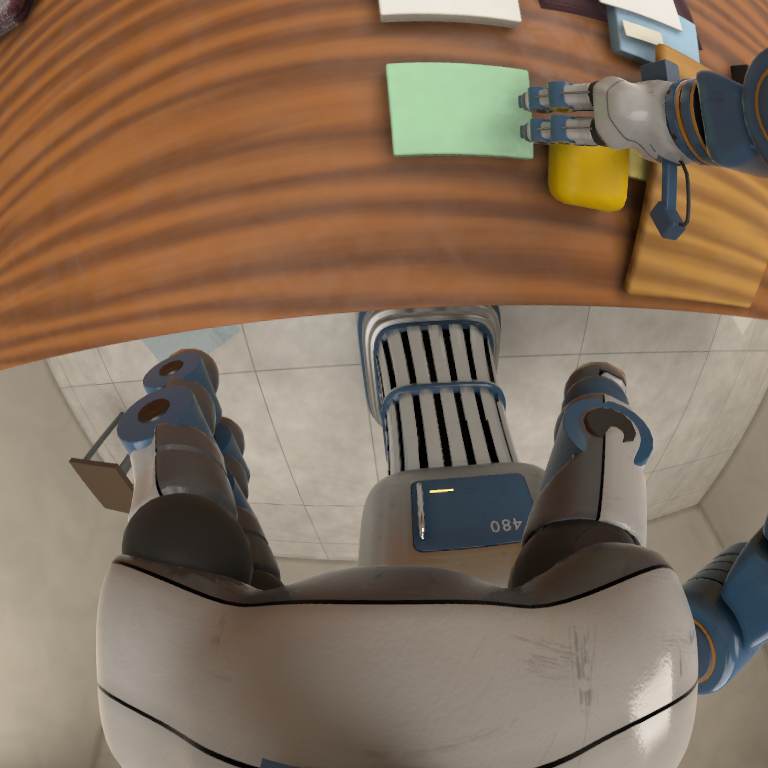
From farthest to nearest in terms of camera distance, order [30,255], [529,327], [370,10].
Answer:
1. [529,327]
2. [30,255]
3. [370,10]

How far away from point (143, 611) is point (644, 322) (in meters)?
1.622

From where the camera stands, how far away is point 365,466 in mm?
1605

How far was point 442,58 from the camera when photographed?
0.717 ft

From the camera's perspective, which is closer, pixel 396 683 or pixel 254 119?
pixel 396 683

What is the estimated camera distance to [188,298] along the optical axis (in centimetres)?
36.9

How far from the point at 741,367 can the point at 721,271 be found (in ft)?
6.364

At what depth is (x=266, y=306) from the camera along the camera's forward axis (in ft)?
1.237

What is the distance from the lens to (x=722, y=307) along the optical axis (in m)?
0.337

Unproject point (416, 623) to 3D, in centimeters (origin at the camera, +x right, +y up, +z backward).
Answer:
(0.3, -2.4, -2.7)

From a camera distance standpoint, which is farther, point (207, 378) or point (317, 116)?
point (317, 116)

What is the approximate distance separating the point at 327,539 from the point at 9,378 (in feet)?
7.302

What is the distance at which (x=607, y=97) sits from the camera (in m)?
0.126

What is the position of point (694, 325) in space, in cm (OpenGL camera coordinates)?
(149.1, 28.1, -110.9)

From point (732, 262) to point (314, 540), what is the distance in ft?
7.708

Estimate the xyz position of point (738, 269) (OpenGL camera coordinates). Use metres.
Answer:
(0.522, 0.169, -0.274)

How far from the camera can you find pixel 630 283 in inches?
12.71

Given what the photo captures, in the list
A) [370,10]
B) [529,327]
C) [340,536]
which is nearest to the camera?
[370,10]

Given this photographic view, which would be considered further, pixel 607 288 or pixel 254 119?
pixel 607 288

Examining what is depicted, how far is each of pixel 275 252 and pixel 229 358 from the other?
1.074 meters

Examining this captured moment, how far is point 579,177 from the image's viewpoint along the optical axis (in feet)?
0.786

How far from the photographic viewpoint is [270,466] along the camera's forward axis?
163.3cm

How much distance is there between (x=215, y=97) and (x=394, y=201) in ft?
0.783
